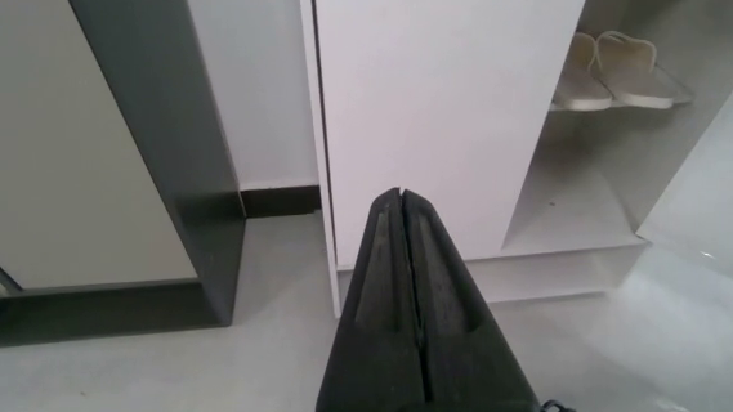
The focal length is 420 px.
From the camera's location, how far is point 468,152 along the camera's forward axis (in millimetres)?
469

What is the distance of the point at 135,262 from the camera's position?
53.8 centimetres

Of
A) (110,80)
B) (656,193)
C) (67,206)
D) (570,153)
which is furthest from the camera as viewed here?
(570,153)

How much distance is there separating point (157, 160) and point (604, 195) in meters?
0.656

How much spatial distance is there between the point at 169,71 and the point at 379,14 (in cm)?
28.2

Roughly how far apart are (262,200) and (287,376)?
0.351m

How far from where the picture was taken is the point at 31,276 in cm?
53.5

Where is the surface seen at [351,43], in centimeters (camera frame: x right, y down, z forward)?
(-1.3, -14.1, 37.0)

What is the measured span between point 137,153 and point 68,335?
400mm

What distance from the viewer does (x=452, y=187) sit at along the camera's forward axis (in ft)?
1.646

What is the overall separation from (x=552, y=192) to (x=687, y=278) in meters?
0.317

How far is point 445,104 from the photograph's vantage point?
42.4 centimetres

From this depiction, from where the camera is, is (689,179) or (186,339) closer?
(689,179)

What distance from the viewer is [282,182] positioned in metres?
0.809

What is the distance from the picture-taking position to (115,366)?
0.622m

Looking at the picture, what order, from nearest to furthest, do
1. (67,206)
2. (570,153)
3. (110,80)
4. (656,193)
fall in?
(110,80) → (67,206) → (656,193) → (570,153)

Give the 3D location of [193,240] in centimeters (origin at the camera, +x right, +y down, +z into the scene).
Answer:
(-22.2, 4.5, 53.8)

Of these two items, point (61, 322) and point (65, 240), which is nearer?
point (65, 240)

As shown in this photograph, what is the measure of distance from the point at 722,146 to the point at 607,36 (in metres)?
0.191

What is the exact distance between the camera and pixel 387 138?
1.448 feet

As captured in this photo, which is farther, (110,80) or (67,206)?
(67,206)

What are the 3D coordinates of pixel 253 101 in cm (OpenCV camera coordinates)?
(-18.5, -17.0, 69.0)

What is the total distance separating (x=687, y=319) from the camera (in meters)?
0.681
